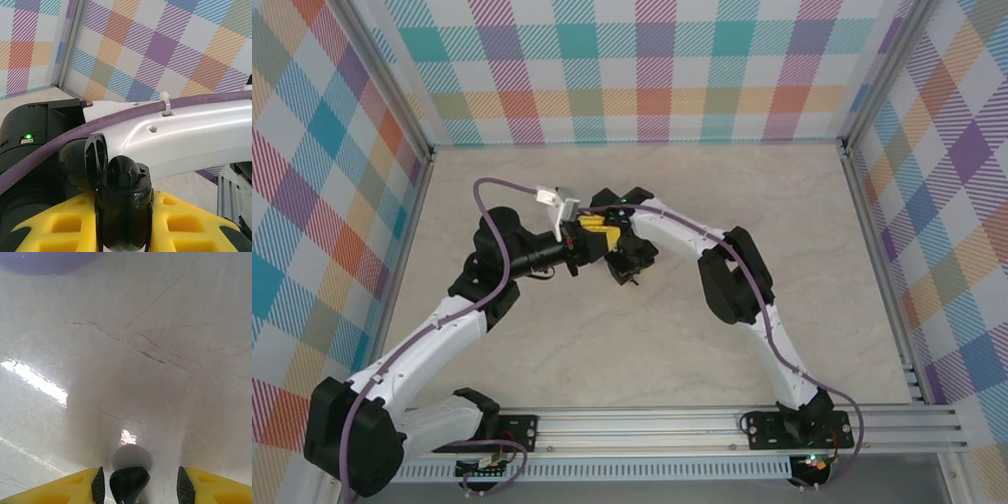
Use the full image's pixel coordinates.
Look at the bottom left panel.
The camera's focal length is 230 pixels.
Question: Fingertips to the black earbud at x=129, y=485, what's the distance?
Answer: It's 5 millimeters.

